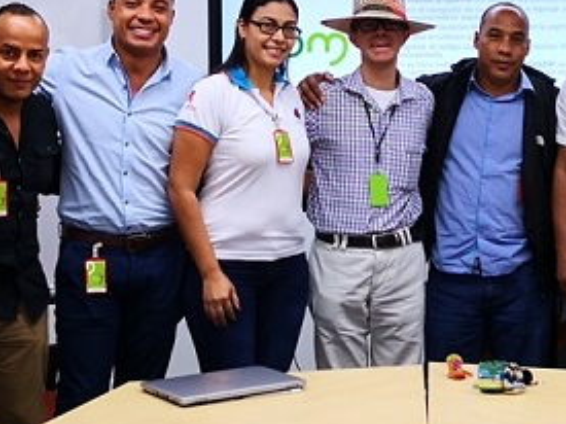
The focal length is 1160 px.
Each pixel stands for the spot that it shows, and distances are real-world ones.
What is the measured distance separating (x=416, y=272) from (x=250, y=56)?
0.92 m

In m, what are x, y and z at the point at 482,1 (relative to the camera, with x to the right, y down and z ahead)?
(0.96, -1.02, 5.61)

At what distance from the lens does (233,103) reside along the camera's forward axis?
12.0ft

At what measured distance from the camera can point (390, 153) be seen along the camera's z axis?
391 centimetres

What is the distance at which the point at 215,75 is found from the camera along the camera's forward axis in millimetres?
3742

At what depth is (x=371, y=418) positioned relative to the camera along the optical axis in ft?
9.06

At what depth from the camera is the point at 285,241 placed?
373cm

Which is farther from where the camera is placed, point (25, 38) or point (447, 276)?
point (447, 276)

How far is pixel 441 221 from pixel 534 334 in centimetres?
50

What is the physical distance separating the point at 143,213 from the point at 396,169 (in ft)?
2.86

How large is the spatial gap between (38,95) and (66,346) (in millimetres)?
809

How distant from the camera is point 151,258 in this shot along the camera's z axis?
3.68 m

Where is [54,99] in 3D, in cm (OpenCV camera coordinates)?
(-75, -37, 376)

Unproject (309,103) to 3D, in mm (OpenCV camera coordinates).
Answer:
(91, -371, 3980)

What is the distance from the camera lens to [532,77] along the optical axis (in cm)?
417

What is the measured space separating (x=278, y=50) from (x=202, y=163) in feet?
1.44

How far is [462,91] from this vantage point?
4.09 meters

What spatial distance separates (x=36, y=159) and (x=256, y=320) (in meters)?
0.88

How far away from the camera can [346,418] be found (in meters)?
2.76

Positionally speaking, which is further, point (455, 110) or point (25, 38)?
point (455, 110)
